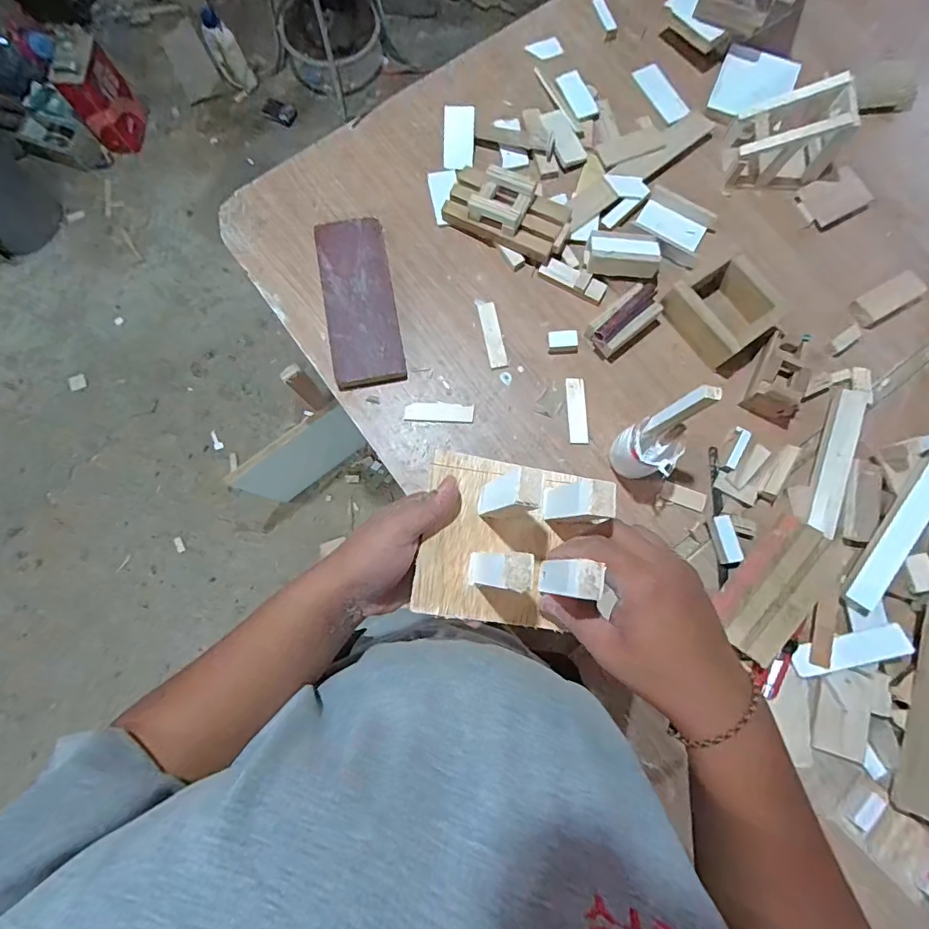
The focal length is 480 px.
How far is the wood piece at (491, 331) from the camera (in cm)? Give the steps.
Edges: (483, 301), (499, 369)
Real size ≈ 9.7 cm
Size in pixels = sqrt((499 - 483)^2 + (369 - 301)^2) = 70 px
Distance = focal length * real size / size in pixels = 480 * 9.7 / 70 = 66.5 cm
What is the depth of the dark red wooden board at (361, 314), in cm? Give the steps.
Edges: (344, 220), (372, 386)
Real size ≈ 23.0 cm
Size in pixels = sqrt((372 - 344)^2 + (386 - 220)^2) = 168 px
Distance = focal length * real size / size in pixels = 480 * 23.0 / 168 = 65.7 cm
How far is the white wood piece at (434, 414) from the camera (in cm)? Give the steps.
Edges: (404, 412), (474, 413)
Real size ≈ 9.3 cm
Size in pixels = sqrt((474 - 404)^2 + (413 - 412)^2) = 70 px
Distance = focal length * real size / size in pixels = 480 * 9.3 / 70 = 63.8 cm
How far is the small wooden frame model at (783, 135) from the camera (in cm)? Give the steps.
Edges: (723, 165), (859, 114)
Real size ≈ 20.2 cm
Size in pixels = sqrt((859 - 723)^2 + (165 - 114)^2) = 145 px
Distance = focal length * real size / size in pixels = 480 * 20.2 / 145 = 66.9 cm
